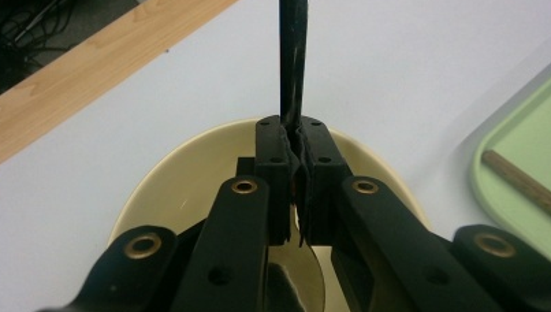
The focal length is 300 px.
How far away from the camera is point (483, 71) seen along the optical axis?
0.20 metres

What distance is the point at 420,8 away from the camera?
0.756 feet

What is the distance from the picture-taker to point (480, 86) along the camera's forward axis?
0.20 m

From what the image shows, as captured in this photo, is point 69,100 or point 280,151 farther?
point 69,100

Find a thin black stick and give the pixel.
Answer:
[291,55]

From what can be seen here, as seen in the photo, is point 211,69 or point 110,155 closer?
point 110,155

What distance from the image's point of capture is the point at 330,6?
0.24 metres

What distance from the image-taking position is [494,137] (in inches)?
6.69

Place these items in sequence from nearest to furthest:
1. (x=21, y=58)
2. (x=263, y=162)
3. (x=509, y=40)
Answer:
(x=263, y=162), (x=509, y=40), (x=21, y=58)

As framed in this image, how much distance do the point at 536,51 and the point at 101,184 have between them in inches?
12.21

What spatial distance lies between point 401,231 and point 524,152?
164mm

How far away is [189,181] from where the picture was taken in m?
0.14

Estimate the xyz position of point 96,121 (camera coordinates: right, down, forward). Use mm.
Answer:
(-138, -27, 225)

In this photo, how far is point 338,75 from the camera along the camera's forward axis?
214 millimetres

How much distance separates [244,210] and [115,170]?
0.568 ft

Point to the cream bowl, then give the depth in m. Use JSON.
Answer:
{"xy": [178, 175], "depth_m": 0.132}

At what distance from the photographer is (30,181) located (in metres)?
0.21

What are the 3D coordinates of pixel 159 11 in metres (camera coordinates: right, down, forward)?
(-0.118, -0.147, 0.297)

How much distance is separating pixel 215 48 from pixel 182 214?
0.497ft
